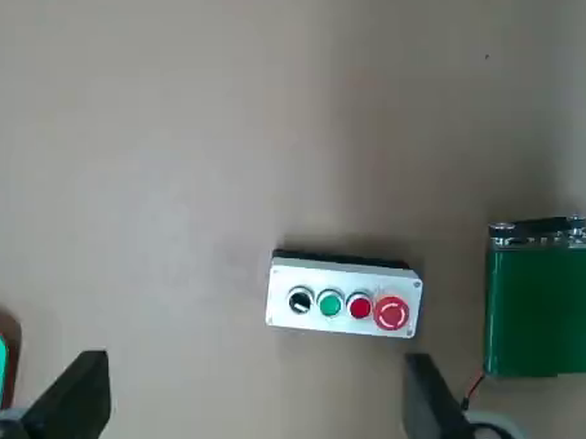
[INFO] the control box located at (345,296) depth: 55.9 cm.
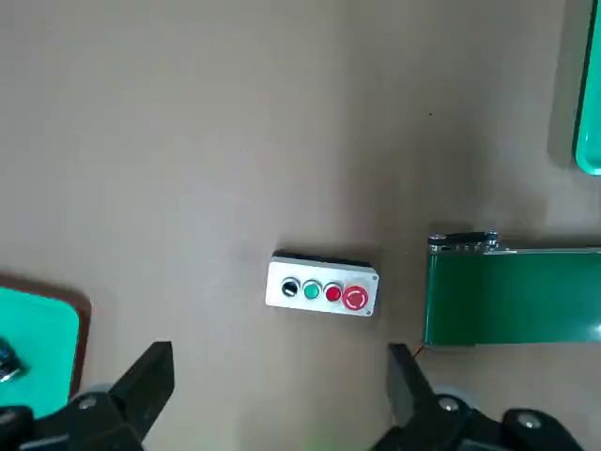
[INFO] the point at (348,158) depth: 59.3 cm.
